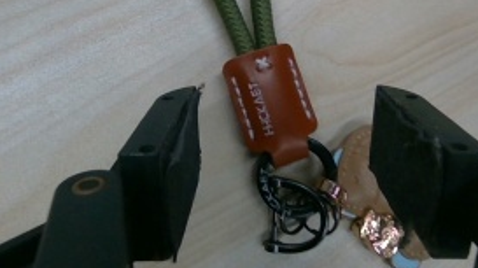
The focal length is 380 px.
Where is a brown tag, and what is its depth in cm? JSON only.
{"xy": [277, 118], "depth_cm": 12.6}
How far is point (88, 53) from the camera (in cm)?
12.4
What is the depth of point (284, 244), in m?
0.130
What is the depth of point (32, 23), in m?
0.121
